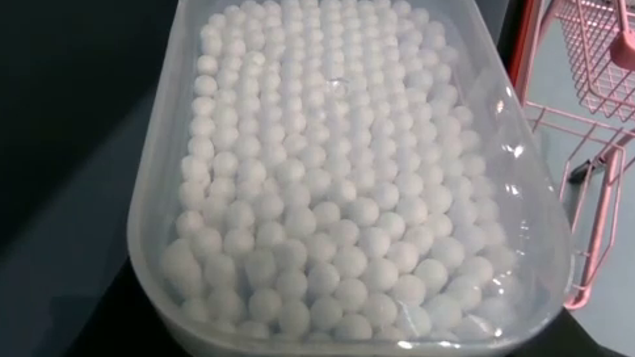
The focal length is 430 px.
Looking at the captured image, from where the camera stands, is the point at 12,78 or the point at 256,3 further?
the point at 12,78

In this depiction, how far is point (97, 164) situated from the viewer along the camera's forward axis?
17.0cm

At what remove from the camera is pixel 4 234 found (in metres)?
0.147

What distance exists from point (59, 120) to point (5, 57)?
51 mm

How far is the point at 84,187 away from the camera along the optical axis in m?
0.163

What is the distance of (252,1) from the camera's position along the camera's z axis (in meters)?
0.122

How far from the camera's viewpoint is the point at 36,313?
134mm

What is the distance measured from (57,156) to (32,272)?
0.051 meters

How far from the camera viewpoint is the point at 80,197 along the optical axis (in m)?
0.160

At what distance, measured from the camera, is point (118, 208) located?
0.526 ft

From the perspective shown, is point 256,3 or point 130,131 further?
point 130,131

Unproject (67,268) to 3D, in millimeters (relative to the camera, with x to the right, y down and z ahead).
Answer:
(-87, 31, 143)

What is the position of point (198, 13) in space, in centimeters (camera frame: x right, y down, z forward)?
(-3.3, -4.5, 11.8)

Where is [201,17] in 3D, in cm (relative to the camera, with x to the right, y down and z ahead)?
(-3.2, -4.4, 11.8)

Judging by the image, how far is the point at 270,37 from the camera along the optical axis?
11.9 centimetres

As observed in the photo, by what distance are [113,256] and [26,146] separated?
2.55 inches

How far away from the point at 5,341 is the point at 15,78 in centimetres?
12.1

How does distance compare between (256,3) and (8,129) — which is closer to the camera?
(256,3)

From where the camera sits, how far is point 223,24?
0.376 ft

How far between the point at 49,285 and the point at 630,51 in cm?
67.7
